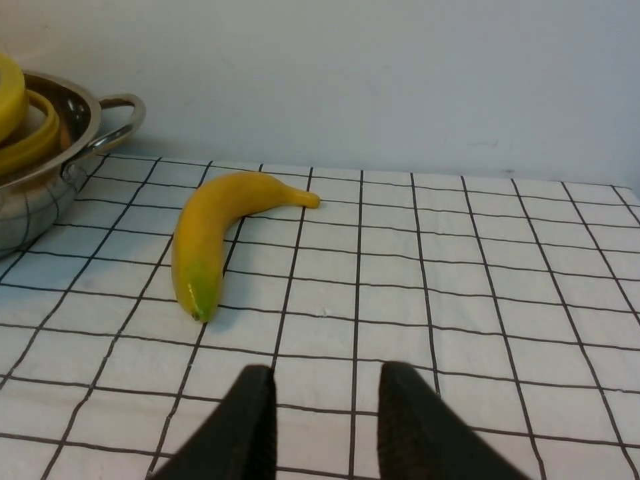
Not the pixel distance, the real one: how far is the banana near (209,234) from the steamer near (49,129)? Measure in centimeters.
Roughly 14.0 cm.
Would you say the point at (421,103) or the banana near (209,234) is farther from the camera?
The point at (421,103).
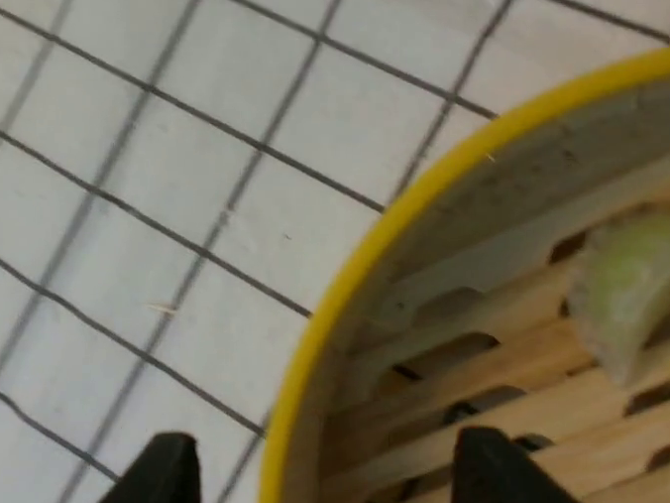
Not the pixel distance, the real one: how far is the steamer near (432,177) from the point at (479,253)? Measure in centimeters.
Roughly 3.7 cm.
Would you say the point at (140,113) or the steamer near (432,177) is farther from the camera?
The point at (140,113).
